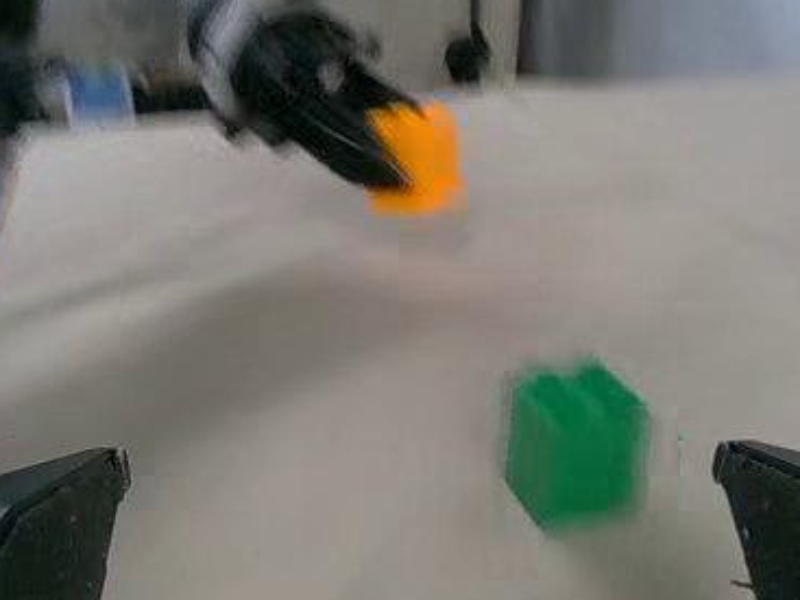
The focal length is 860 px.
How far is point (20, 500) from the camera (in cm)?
7.7
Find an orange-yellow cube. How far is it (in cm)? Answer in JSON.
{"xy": [415, 153], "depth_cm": 39.9}
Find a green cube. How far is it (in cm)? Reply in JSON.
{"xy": [578, 441], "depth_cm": 24.9}
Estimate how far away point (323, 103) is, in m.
0.386
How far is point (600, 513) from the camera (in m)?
0.268
